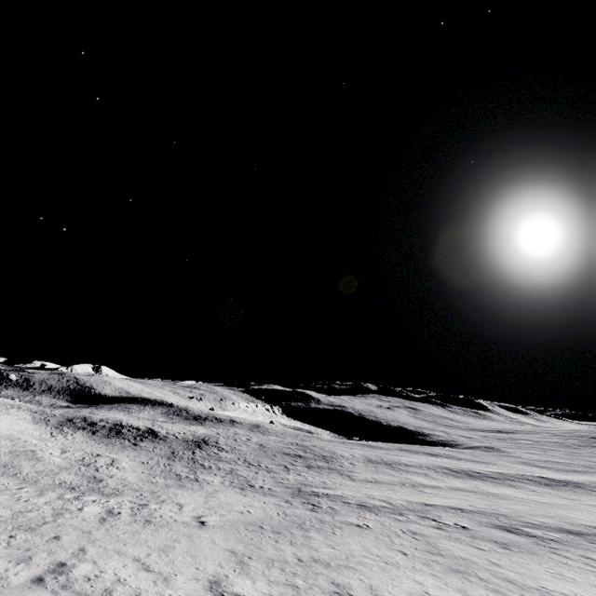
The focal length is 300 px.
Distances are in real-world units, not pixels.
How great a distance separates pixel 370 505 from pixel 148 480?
19166mm

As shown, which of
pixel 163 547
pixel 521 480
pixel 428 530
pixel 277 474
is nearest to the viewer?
pixel 163 547

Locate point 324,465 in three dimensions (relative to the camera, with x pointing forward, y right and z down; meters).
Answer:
(41.16, 3.67, 23.09)

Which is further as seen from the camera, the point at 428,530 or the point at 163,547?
the point at 428,530

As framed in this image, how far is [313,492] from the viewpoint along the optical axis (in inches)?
1000

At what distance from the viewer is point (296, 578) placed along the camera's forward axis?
940 cm

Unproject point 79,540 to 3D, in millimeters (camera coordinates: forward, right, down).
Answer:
(11180, -8193, 9101)

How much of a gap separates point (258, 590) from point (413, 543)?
868 cm

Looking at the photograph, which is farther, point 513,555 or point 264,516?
point 264,516

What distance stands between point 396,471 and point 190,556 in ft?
127

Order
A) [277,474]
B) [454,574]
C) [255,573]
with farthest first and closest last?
[277,474] > [454,574] > [255,573]

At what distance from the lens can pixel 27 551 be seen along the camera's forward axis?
9.69m

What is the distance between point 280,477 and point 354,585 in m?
25.0

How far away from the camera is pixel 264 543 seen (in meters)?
12.5

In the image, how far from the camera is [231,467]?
114ft

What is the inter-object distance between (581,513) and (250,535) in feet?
88.7

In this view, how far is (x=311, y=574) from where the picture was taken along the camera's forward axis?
32.2ft

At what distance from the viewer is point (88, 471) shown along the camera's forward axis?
26.9m

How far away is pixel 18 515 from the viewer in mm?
13578

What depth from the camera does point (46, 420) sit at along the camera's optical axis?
46875 millimetres

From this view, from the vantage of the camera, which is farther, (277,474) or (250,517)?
(277,474)

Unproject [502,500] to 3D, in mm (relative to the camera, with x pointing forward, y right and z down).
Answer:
(27750, 19035, 18861)

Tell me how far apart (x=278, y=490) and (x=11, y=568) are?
20229 millimetres
